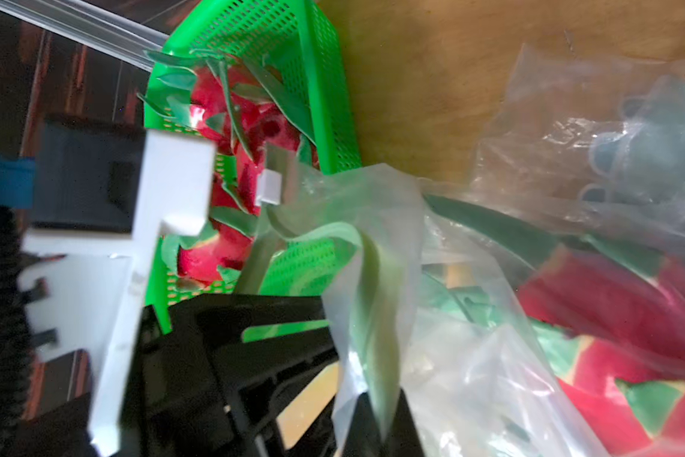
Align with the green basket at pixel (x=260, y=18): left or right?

Left

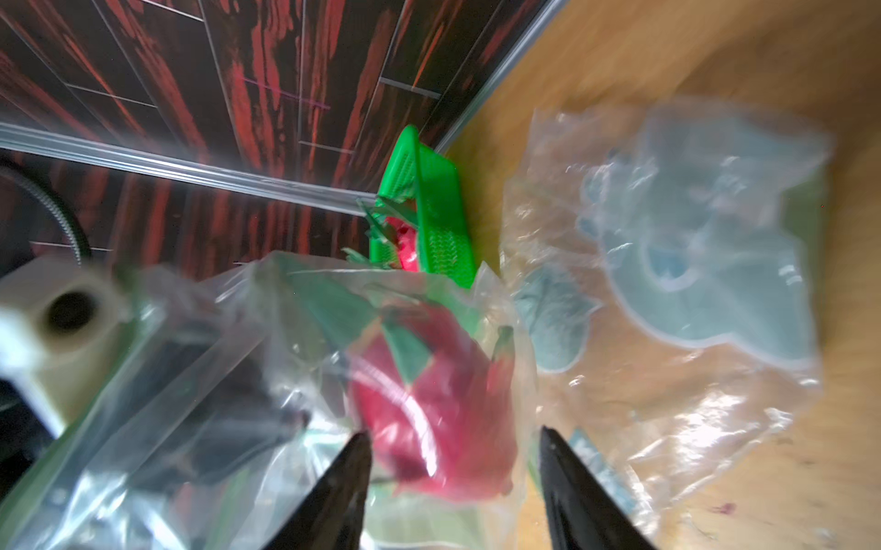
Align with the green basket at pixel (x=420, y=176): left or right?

Left

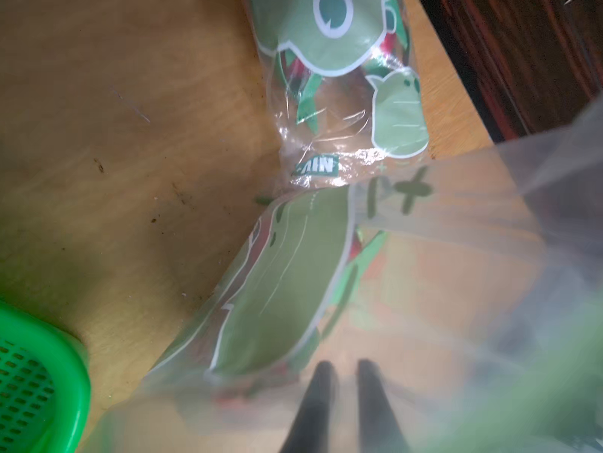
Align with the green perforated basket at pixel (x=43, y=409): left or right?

Left

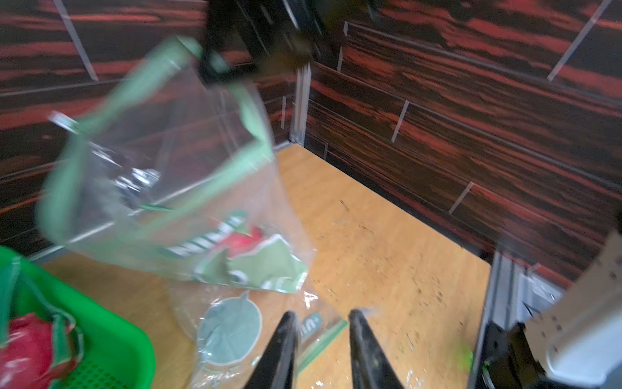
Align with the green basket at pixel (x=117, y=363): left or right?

Left

